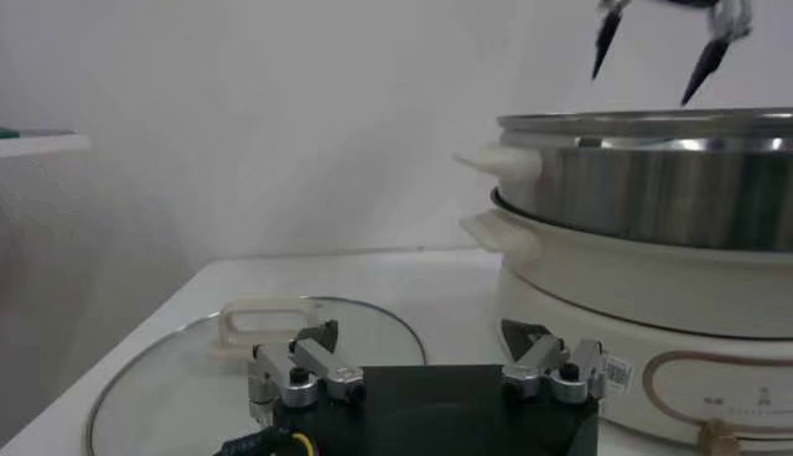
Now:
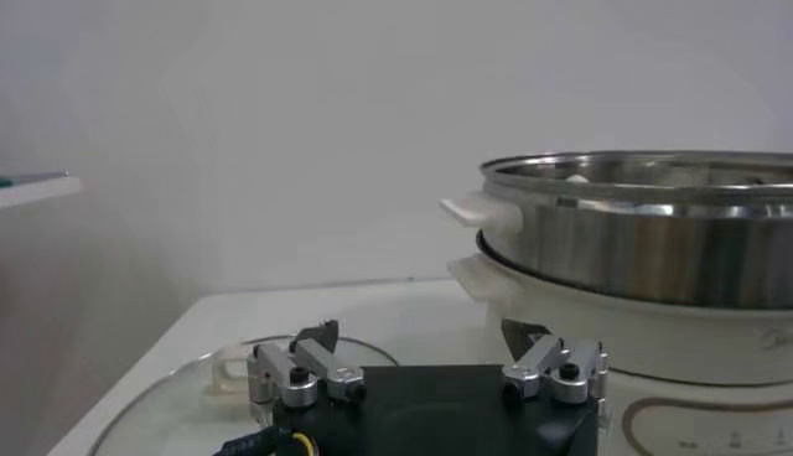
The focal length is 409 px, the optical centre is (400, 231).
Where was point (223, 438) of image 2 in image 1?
[230, 389]
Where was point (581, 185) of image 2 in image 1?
[607, 121]
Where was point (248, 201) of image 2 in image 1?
[258, 165]
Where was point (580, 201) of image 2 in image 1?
[604, 140]
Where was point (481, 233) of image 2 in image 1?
[497, 191]
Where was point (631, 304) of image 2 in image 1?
[656, 249]
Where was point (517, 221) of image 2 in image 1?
[535, 166]
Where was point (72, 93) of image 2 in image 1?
[81, 51]
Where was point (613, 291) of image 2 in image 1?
[637, 236]
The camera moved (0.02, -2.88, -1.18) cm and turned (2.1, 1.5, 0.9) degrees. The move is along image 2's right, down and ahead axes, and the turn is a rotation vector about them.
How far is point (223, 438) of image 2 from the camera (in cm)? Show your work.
In image 1: (230, 389)
Lens distortion: small
Without the rotation = (230, 389) rotated by (-2.1, -1.5, -0.9) degrees = (217, 411)
Shift in y = 411 - 438 = -27 px
Pixels from centre = 411 - 231 = 180 px
Depth = (focal length * move down - pixels from centre * move ahead) / shift = (409 * (-2.88) - 180 * (-1.18)) / (-27) = (-1177.92 - (-212.4)) / (-27) = -965.52 / (-27) = 35.8 cm
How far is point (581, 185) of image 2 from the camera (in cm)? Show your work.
In image 1: (607, 121)
Lens distortion: small
Without the rotation = (607, 121) rotated by (-2.1, -1.5, -0.9) degrees = (590, 135)
Shift in y = 135 - 185 = -50 px
Pixels from centre = 135 - 231 = -96 px
Depth = (focal length * move down - pixels from centre * move ahead) / shift = (409 * (-2.88) - (-96) * (-1.18)) / (-50) = (-1177.92 - 113.28) / (-50) = -1291.2 / (-50) = 25.8 cm
